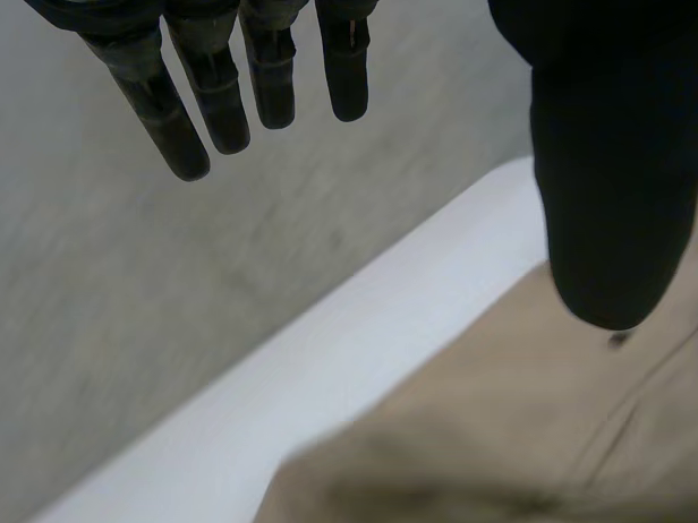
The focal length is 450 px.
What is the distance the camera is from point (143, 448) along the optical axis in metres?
0.56

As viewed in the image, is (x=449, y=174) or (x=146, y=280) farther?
(x=449, y=174)

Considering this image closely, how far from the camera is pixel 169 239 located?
2.042 ft

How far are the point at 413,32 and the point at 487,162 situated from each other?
0.30 metres

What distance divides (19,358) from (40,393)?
49mm

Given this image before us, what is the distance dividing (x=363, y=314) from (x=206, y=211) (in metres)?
0.27

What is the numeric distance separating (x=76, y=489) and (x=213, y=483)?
25.1cm

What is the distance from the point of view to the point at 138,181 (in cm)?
60.4

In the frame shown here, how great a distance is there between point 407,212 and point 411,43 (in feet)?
1.07

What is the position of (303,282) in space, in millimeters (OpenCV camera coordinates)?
(-74, 34, 725)

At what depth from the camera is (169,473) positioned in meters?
0.48

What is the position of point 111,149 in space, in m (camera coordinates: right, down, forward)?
(-0.314, -0.148, 0.588)

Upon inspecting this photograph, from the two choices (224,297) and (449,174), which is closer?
(224,297)

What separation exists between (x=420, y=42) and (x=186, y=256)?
0.61 metres

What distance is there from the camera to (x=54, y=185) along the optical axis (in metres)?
0.56

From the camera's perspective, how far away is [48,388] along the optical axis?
1.792 ft

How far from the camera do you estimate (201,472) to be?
0.46m

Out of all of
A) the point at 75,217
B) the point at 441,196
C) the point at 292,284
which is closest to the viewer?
the point at 75,217

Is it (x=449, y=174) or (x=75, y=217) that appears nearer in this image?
(x=75, y=217)

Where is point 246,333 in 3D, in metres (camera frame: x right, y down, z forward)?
(-0.155, 0.109, 0.675)

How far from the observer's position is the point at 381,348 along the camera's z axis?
19.25 inches

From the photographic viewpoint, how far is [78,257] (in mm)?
566

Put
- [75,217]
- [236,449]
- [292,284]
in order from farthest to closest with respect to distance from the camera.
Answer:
[292,284]
[75,217]
[236,449]
